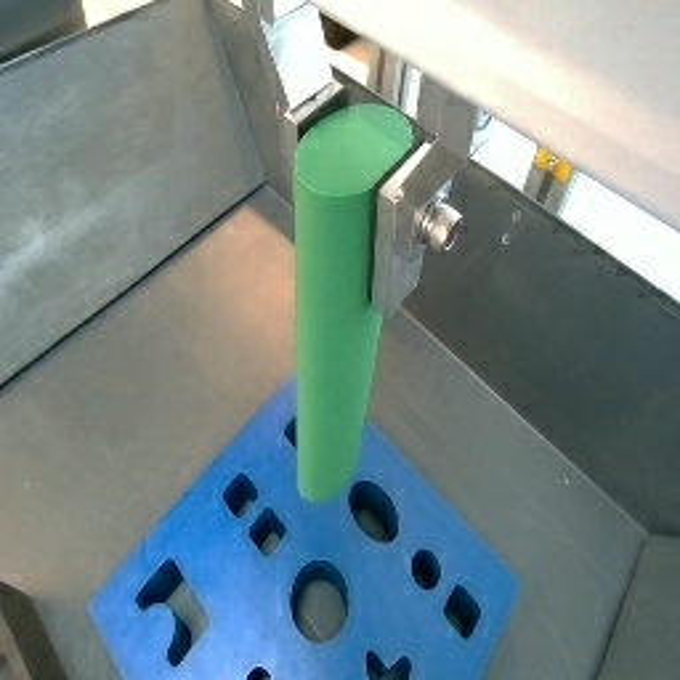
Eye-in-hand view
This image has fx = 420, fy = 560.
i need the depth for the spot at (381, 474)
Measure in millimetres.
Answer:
Roughly 350 mm.
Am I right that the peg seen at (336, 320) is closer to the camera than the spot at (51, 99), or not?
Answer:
yes
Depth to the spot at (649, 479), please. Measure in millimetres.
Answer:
Looks like 367 mm.
